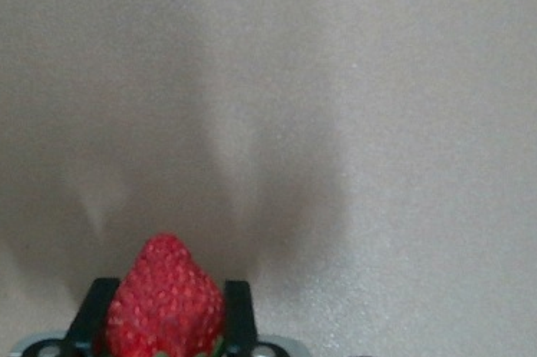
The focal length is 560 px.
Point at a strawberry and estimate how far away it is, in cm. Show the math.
Location: (165, 316)
Edge pixels: (112, 302), (224, 314)
Span in the image = √((224 − 112)² + (314 − 302)²) = 113 px
Physical span ≈ 2.6 cm
Distance = focal length × physical span / span in the image = 560 × 2.6 / 113 = 12.9 cm
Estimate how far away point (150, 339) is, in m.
0.123
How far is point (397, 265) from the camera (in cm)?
15.4
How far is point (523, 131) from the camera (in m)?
0.149
